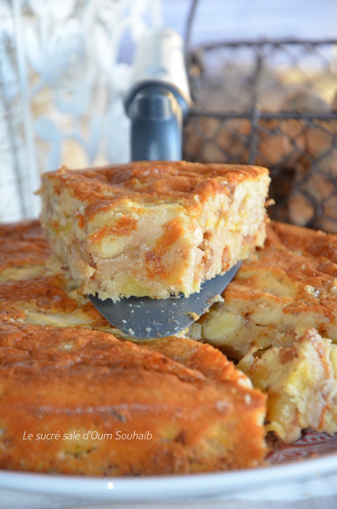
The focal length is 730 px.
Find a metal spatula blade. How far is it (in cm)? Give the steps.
Location: (161, 309)
Edge pixels: (109, 321), (237, 270)
Size in pixels = √((237 - 109)² + (321 - 270)²) = 138 px
Physical size ≈ 4.7 cm
Depth = focal length · physical size / size in pixels = 730 · 4.7 / 138 = 24.9 cm
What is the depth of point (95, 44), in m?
0.452
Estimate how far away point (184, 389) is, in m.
0.209
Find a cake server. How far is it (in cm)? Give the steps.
Location: (159, 144)
Edge pixels: (159, 29), (159, 335)
Size in pixels = 335 - 29 = 306 px
Physical size ≈ 15.2 cm
Depth = focal length · physical size / size in pixels = 730 · 15.2 / 306 = 36.3 cm
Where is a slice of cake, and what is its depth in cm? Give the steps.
Location: (152, 224)
Edge pixels: (48, 232), (263, 216)
Size in pixels = √((263 - 48)² + (232 - 216)²) = 216 px
Physical size ≈ 7.8 cm
Depth = focal length · physical size / size in pixels = 730 · 7.8 / 216 = 26.4 cm
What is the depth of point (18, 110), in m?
0.411
